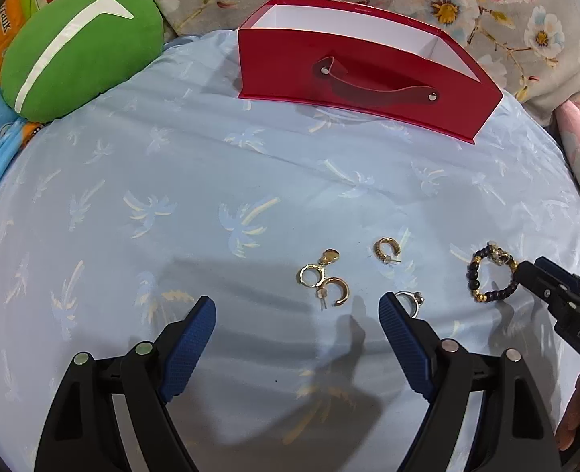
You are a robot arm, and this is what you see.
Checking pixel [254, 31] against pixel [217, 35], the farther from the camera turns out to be pixel [217, 35].
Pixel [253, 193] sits 18.0 centimetres from the camera.
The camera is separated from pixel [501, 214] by 19.5 centimetres.
